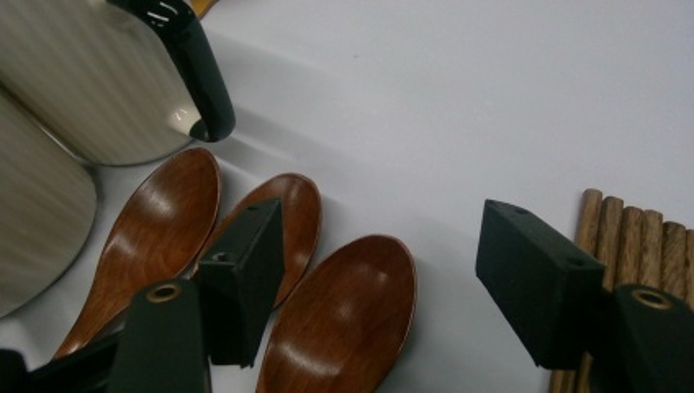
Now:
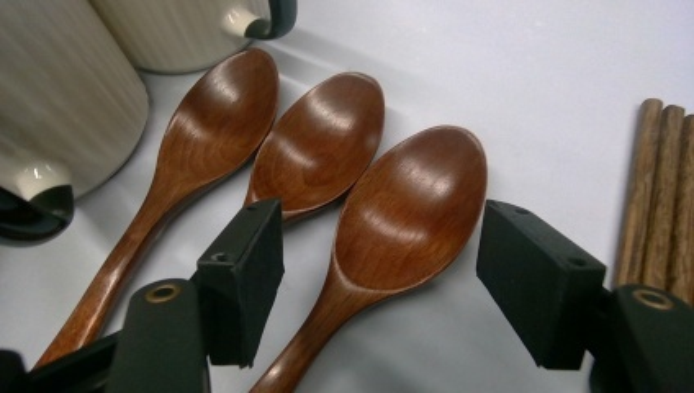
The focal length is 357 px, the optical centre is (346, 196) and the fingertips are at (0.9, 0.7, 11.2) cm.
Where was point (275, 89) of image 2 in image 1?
[217, 189]
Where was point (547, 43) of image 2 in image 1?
[495, 124]
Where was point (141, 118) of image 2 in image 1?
[90, 215]
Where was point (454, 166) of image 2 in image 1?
[386, 278]
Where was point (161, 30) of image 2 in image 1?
[105, 134]
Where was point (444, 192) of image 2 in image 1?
[375, 306]
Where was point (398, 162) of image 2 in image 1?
[332, 273]
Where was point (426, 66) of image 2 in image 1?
[375, 152]
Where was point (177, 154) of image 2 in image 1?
[118, 261]
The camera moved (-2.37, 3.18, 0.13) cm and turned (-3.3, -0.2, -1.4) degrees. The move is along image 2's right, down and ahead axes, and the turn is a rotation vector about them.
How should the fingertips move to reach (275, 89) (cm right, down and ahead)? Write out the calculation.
In image 1: (217, 189)
Lens distortion: small
With the camera's turn undone = (217, 189) rotated by (3.3, 0.2, 1.4) degrees = (218, 165)
Disparity in y = 165 - 89 = 76 px
Pixels from centre = 165 - 196 = -31 px
Depth = (focal length · move down - pixels from centre · move ahead) / disparity = (357 · 3.18 - (-31) · 0.13) / 76 = (1135.26 - (-4.03)) / 76 = 1139.29 / 76 = 15.0 cm
Right of the camera = (x - centre x) · depth / focal length = (275 - 346) · 15.0 / 357 = -3.0 cm
Down from the camera = (y - centre y) · depth / focal length = (89 - 196) · 15.0 / 357 = -4.5 cm
From the fingertips = (right, down, depth) - fingertips = (-3.0, -4.5, 15.0) - (0.9, 0.7, 11.2) = (-3.9, -5.2, 3.8) cm
Between the fingers? no
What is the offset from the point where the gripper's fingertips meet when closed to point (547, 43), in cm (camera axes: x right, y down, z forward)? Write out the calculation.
In image 1: (495, 124)
Lens distortion: small
With the camera's turn undone = (495, 124) rotated by (3.3, 0.2, 1.4) degrees = (500, 106)
Disparity in y = 106 - 43 = 63 px
Pixels from centre = 106 - 196 = -90 px
Depth = (focal length · move down - pixels from centre · move ahead) / disparity = (357 · 3.18 - (-90) · 0.13) / 63 = (1135.26 - (-11.7)) / 63 = 1146.96 / 63 = 18.2 cm
Right of the camera = (x - centre x) · depth / focal length = (547 - 346) · 18.2 / 357 = 10.2 cm
Down from the camera = (y - centre y) · depth / focal length = (43 - 196) · 18.2 / 357 = -7.8 cm
From the fingertips = (right, down, depth) - fingertips = (10.2, -7.8, 18.2) - (0.9, 0.7, 11.2) = (9.3, -8.5, 7.0) cm
Between the fingers? no
